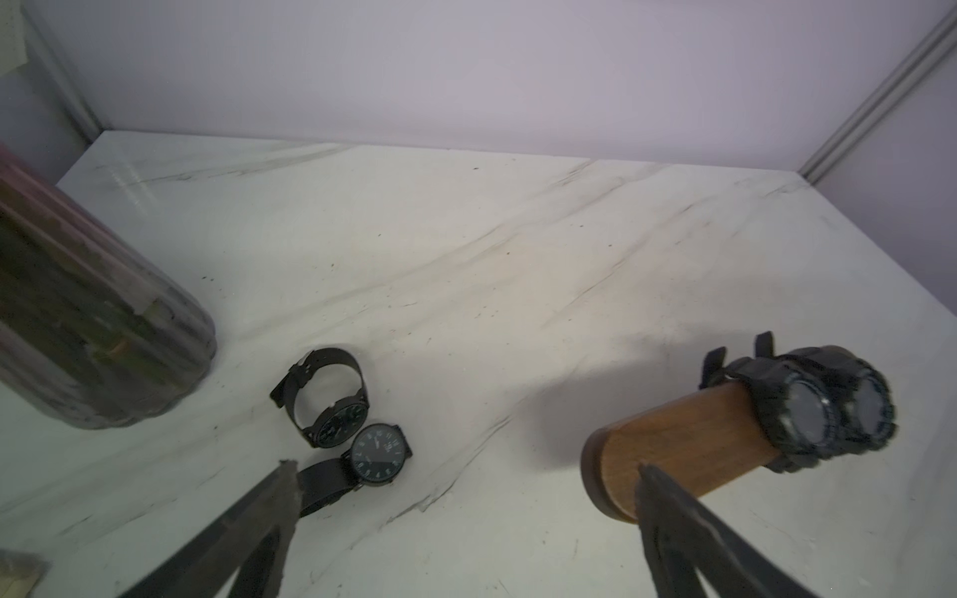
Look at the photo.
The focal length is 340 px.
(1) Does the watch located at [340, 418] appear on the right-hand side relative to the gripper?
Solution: No.
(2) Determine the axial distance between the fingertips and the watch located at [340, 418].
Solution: 12 centimeters.
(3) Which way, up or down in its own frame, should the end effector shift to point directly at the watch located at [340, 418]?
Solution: Down.
